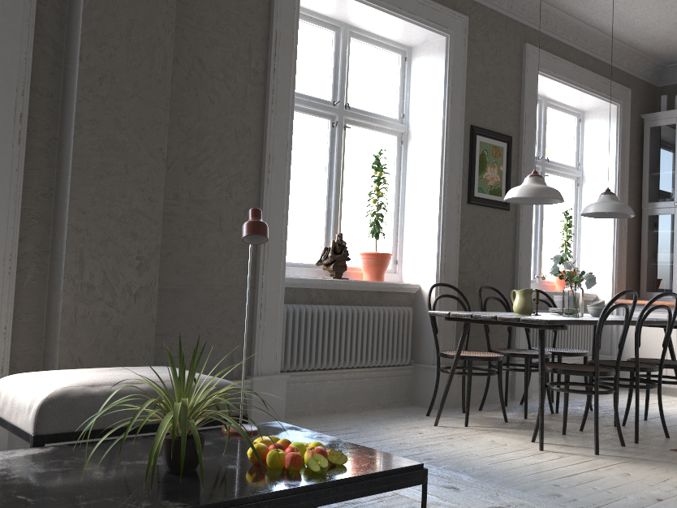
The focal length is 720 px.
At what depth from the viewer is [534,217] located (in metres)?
6.73

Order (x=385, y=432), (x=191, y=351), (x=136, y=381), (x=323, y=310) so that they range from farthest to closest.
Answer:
(x=323, y=310)
(x=385, y=432)
(x=191, y=351)
(x=136, y=381)

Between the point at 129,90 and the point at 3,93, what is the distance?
1.81ft

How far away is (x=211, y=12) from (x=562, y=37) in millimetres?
3552

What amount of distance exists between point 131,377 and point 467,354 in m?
2.65

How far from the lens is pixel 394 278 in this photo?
18.1ft

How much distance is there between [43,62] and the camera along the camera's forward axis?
3.54 meters

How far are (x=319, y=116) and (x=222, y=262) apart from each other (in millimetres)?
1488

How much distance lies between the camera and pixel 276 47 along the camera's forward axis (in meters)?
4.35

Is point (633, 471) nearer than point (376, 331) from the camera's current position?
Yes

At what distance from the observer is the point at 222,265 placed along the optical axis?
415 centimetres

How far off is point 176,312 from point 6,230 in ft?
3.14

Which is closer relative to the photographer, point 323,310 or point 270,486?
point 270,486

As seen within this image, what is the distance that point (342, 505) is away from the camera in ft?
9.30

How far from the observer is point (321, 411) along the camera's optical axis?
4838mm

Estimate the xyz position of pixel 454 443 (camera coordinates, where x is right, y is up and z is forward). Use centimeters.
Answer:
(65, -107, 404)

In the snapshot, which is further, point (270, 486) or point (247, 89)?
point (247, 89)

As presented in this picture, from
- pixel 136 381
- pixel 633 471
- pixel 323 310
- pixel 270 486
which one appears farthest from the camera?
pixel 323 310

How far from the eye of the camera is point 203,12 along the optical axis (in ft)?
13.4

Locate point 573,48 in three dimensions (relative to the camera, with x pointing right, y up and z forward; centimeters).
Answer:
(215, 189, 646)

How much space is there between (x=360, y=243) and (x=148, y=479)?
8086 millimetres

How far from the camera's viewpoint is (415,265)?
5448 mm

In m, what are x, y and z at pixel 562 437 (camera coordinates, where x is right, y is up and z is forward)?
(1.36, -1.12, 4.31)
